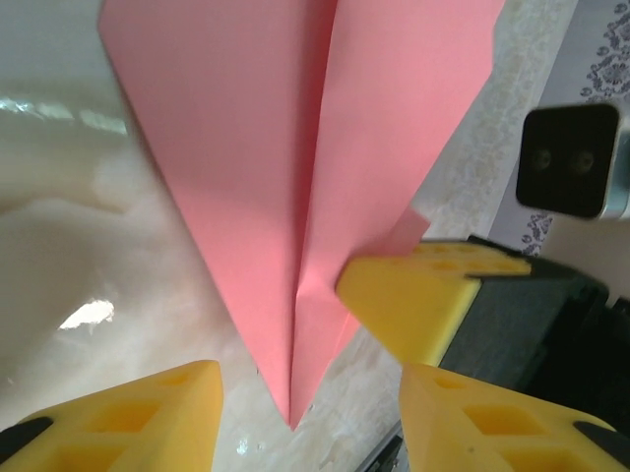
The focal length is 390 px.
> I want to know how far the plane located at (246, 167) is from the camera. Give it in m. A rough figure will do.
approx. 0.11 metres
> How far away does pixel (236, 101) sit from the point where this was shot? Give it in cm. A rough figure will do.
approx. 10 centimetres
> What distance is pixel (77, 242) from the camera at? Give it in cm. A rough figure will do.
approx. 9 centimetres
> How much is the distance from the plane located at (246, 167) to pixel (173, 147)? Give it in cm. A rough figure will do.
approx. 2 centimetres
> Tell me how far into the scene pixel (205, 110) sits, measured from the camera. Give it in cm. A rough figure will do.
approx. 10 centimetres
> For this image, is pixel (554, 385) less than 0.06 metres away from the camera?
no
